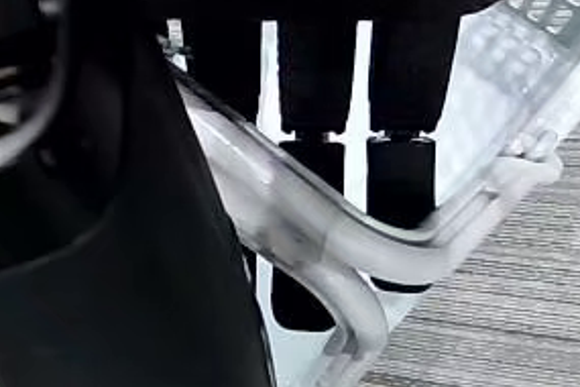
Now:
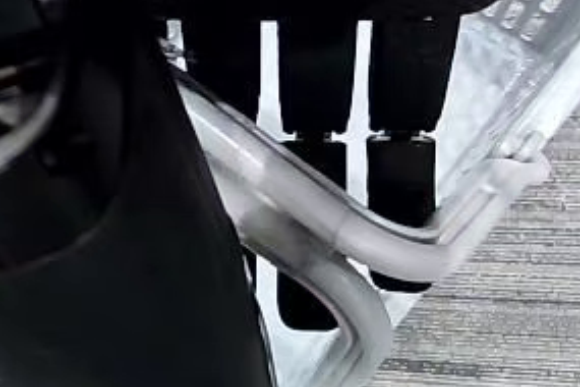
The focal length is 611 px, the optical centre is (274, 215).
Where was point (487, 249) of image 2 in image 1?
[500, 283]
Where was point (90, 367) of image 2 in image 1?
on the gripper
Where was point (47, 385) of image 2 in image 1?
on the gripper
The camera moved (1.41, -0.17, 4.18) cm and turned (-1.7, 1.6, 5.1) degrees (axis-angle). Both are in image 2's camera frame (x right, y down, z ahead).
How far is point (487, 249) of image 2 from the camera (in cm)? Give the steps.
In image 1: (500, 283)
Lens distortion: small
Without the rotation = (500, 283) rotated by (1.7, -1.6, -5.1) degrees = (485, 245)
Disparity in y = 245 - 249 = -4 px, too small to triangulate
Depth ≈ 52.9 cm
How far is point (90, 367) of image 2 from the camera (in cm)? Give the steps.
In image 1: it moves with the camera, so can't triangulate
Depth ≈ 6.5 cm
